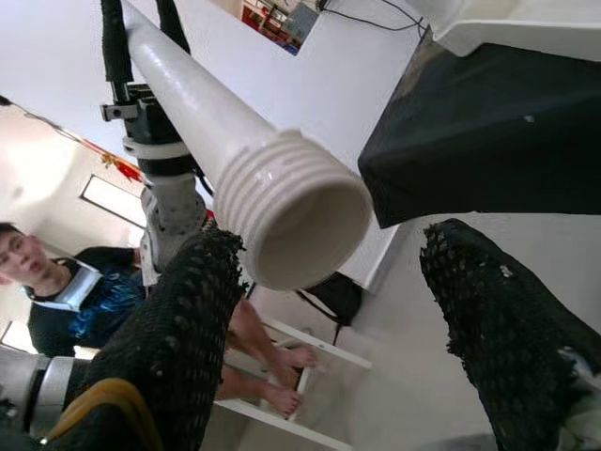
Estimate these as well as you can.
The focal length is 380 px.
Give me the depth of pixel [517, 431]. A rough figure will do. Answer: 7 cm.
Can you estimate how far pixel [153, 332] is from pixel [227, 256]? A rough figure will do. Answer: 3 cm.
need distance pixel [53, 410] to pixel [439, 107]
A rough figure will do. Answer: 42 cm.
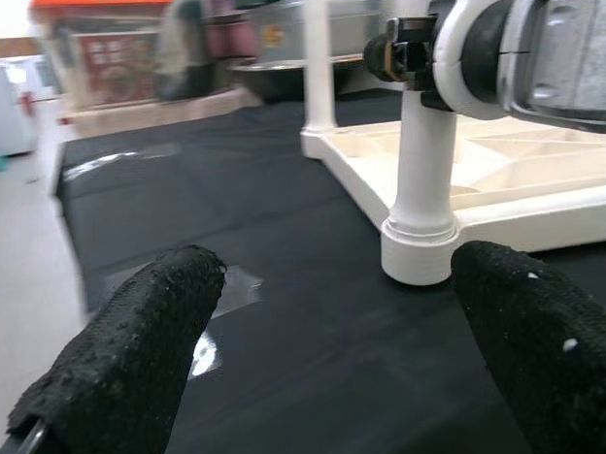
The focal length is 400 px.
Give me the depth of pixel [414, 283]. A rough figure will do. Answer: 26 cm.
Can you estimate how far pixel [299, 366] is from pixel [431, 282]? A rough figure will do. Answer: 10 cm.
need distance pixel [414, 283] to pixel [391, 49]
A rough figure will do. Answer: 14 cm.
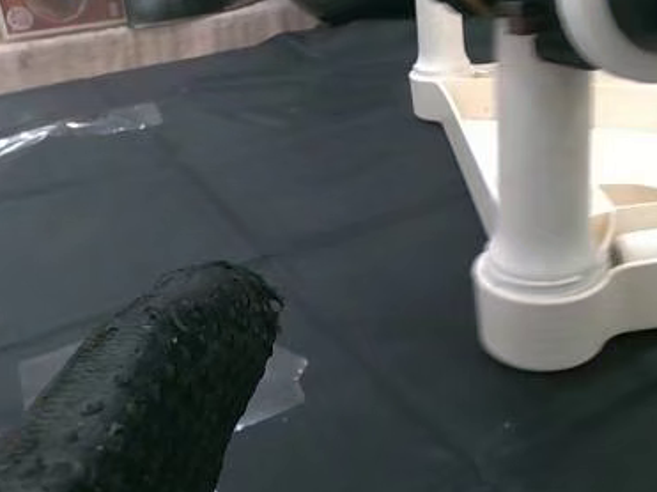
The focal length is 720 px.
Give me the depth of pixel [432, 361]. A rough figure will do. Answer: 28 cm.
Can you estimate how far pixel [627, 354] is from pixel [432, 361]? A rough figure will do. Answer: 8 cm.
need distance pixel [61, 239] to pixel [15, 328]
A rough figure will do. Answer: 9 cm.
